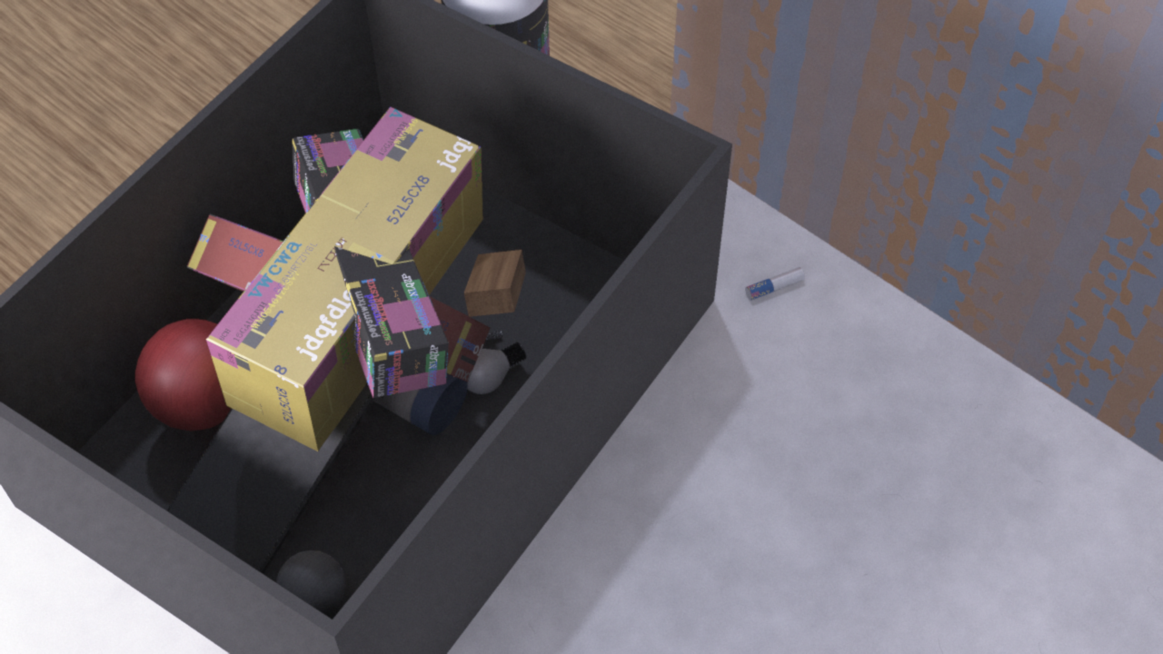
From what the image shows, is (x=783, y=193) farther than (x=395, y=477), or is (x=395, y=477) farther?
(x=783, y=193)

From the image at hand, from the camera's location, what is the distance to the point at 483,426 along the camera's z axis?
3.442 ft

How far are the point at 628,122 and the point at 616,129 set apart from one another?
0.051 ft

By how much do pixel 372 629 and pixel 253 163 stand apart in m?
0.38

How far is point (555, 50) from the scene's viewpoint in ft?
7.85

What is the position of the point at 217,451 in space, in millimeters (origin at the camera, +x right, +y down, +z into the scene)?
(-235, 81, 992)

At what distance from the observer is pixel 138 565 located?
92.8 centimetres

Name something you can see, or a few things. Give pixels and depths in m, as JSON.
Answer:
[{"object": "box", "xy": [303, 289], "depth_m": 0.911}, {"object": "battery", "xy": [775, 283], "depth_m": 1.109}]

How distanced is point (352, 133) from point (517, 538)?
28.3 centimetres

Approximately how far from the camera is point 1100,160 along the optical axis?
1247mm

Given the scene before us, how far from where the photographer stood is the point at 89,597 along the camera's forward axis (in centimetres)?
98.1

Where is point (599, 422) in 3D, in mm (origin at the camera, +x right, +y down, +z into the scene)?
(12, 63, 1008)

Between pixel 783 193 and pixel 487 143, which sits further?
pixel 783 193

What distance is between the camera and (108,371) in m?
1.03

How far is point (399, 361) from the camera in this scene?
88.0cm

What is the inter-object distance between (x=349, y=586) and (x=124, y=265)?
0.823 ft

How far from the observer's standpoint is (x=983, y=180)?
1359 millimetres

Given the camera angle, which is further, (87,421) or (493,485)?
(87,421)
